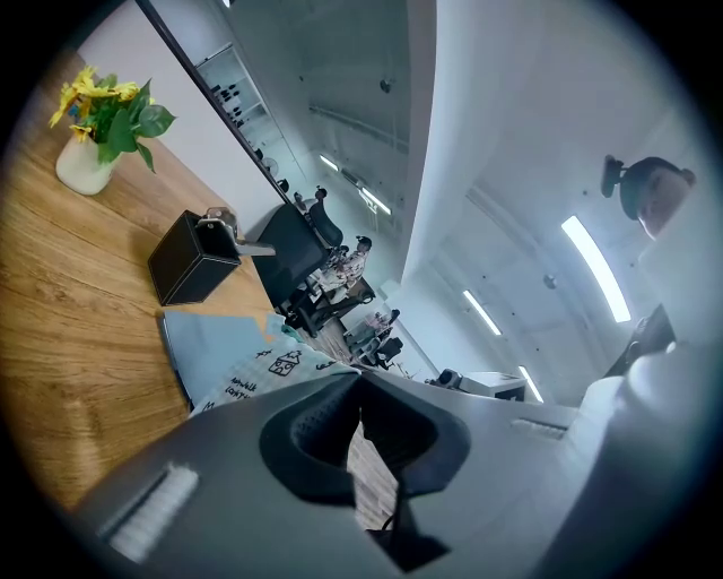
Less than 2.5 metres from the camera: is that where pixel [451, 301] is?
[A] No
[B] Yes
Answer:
A
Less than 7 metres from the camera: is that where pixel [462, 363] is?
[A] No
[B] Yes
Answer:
B
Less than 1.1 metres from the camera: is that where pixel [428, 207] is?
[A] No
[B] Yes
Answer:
A
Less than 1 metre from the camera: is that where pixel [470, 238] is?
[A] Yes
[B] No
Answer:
B
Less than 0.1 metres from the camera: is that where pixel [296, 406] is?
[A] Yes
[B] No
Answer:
A
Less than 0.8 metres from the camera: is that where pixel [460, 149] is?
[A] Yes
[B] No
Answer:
B
